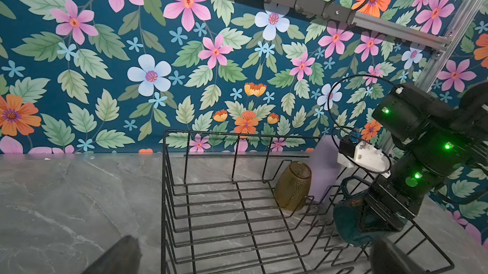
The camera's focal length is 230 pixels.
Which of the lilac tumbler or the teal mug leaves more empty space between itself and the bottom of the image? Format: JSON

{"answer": "the lilac tumbler"}

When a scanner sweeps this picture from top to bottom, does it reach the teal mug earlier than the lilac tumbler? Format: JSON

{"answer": "no"}

